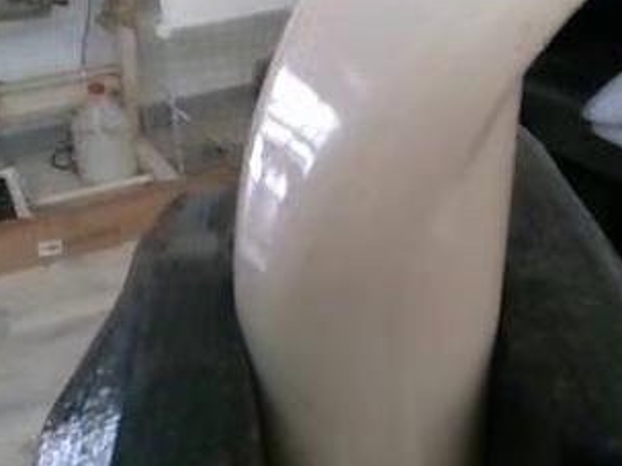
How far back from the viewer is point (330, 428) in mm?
68

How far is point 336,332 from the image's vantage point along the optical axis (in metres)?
0.06

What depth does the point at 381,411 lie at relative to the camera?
0.07m

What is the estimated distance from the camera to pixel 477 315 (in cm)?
6.4

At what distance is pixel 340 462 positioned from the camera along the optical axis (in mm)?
69

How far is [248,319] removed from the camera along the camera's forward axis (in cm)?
6.8

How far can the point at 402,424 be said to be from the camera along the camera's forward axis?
67 mm
